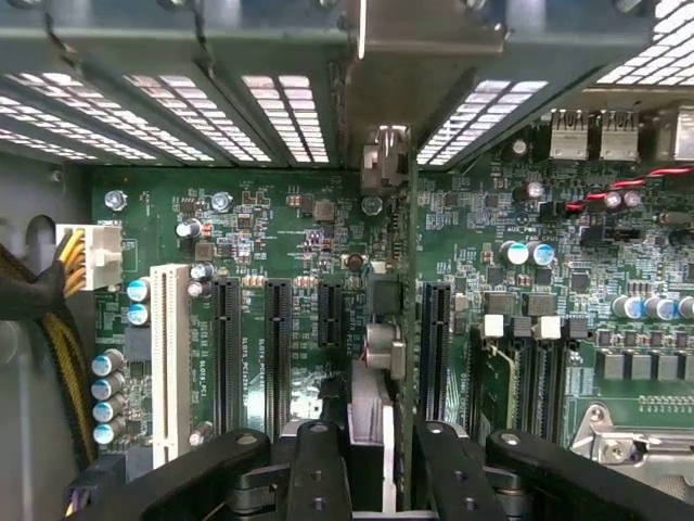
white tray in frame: no
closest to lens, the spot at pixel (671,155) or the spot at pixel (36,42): spot at pixel (36,42)
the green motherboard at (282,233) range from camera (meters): 0.167
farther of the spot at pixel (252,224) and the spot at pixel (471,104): spot at pixel (252,224)
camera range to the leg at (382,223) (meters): can't see any leg
